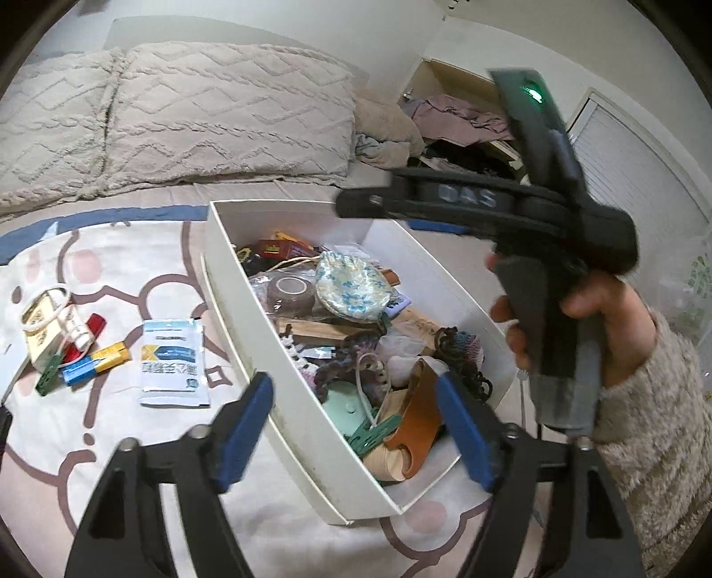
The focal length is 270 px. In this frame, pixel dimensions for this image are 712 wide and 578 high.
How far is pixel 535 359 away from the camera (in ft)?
0.417

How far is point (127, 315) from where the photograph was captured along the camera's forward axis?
21.8cm

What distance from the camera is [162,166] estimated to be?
0.394m

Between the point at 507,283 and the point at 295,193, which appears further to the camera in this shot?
the point at 295,193

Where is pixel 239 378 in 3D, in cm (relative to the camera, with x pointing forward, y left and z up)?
(23.5, 10.6, -6.8)

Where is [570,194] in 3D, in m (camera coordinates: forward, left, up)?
(0.080, -0.091, 0.046)

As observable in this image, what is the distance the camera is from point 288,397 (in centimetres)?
17.0

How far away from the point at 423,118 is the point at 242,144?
978mm

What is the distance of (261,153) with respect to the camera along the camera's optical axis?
0.532m

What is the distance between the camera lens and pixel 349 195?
0.145 m

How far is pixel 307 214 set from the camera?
334 mm

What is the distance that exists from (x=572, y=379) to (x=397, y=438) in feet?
0.420

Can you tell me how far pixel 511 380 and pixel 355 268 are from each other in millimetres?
214

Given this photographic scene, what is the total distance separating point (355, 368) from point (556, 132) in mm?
208

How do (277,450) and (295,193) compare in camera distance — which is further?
(295,193)

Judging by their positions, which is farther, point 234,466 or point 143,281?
point 143,281

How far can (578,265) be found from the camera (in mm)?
86

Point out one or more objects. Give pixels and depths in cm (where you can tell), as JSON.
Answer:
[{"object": "small cream carton", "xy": [39, 316]}, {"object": "green clip", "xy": [372, 434], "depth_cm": 18.2}, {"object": "patterned bedspread", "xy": [111, 249]}, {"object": "mint-green round case", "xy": [345, 400], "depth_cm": 21.0}, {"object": "fuzzy beige sleeve", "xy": [659, 440]}]
